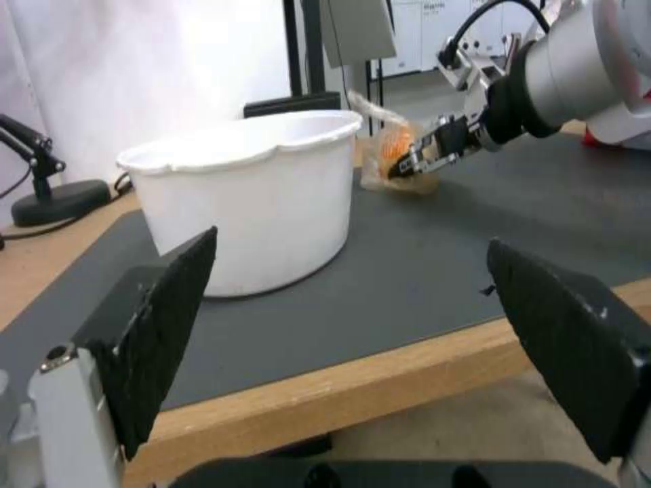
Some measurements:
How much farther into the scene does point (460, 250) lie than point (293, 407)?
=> 4.6in behind.
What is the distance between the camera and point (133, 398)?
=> 2.9in or so.
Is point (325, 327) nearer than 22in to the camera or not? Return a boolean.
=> true
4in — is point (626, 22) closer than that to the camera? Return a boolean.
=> false
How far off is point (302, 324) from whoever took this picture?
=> I'd say 10.0in.
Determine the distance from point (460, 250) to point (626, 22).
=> About 6.6in.
